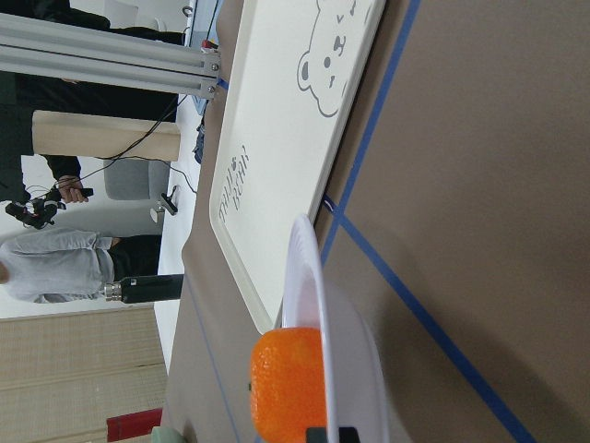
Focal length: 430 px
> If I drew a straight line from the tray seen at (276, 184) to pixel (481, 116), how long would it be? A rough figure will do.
About 10 inches.
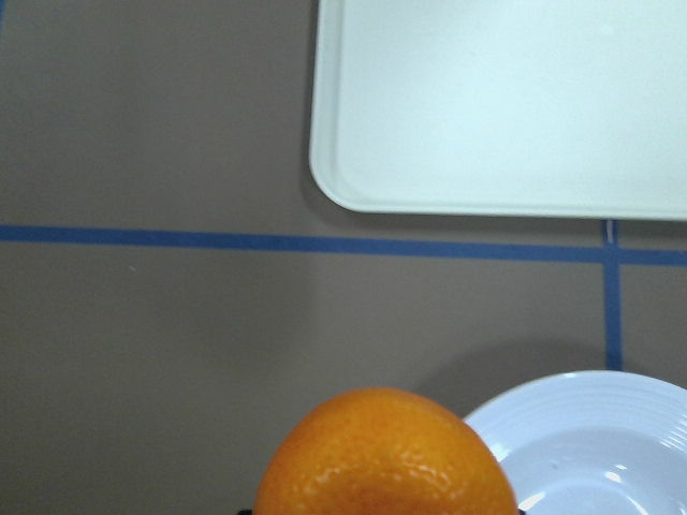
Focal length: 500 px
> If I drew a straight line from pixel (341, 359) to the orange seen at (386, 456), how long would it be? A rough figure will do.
About 5 inches.
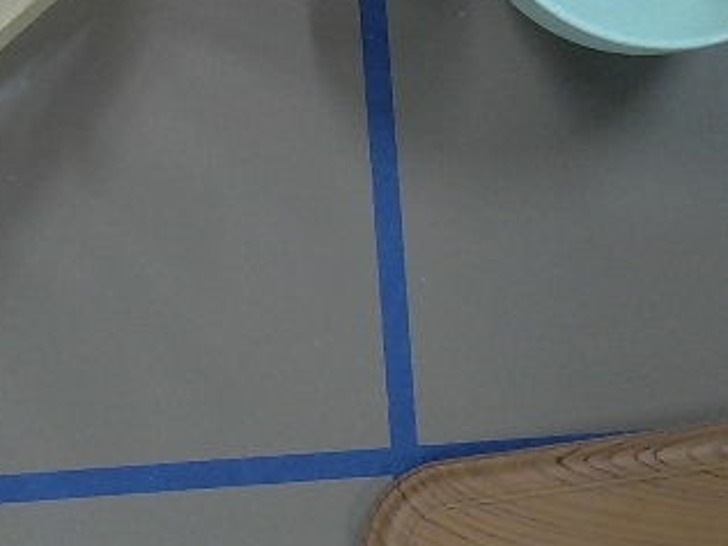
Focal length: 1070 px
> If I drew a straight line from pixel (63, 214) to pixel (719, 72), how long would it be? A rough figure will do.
About 10 inches.
